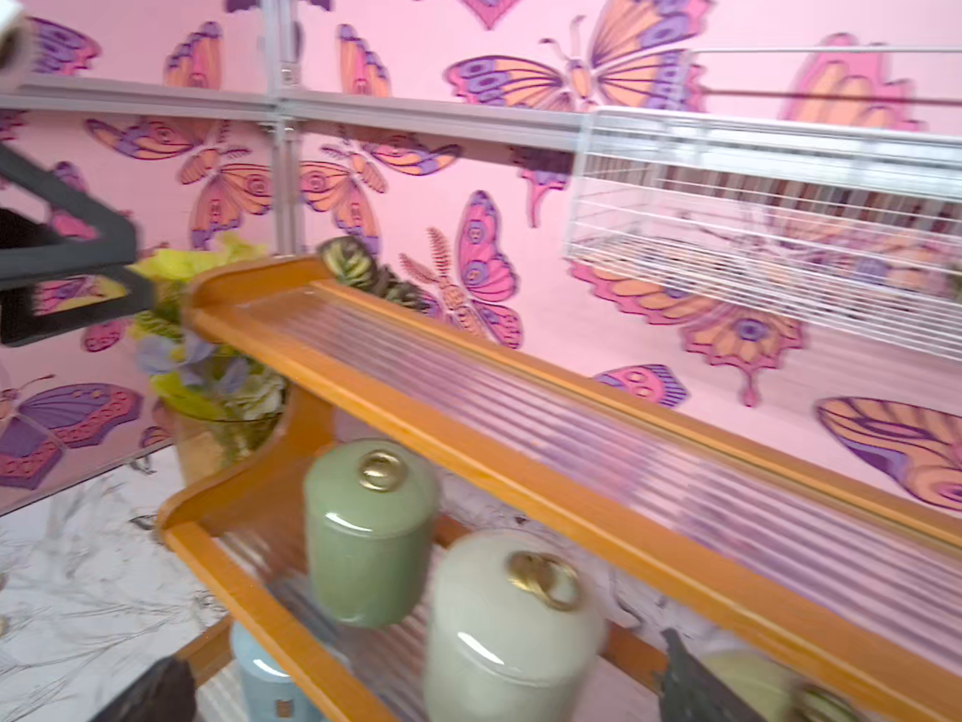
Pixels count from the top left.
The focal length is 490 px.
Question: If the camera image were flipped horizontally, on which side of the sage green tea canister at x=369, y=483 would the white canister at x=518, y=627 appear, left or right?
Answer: left

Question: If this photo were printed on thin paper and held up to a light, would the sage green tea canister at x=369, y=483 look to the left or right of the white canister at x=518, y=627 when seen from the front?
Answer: left

